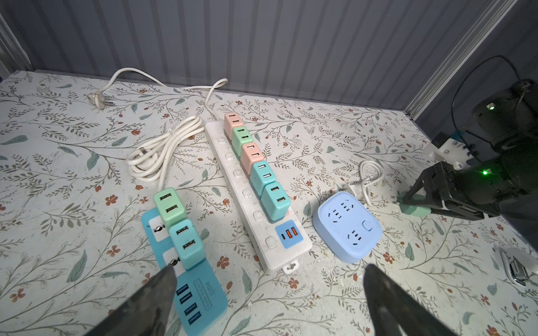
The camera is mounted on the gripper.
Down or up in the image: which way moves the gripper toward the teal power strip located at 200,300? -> down
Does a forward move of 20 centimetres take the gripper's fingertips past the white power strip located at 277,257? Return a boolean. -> true
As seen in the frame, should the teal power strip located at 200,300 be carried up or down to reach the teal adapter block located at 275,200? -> up
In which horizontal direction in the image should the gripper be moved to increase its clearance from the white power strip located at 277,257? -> left
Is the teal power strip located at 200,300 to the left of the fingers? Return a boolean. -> true
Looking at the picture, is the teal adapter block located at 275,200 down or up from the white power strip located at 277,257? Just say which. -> up
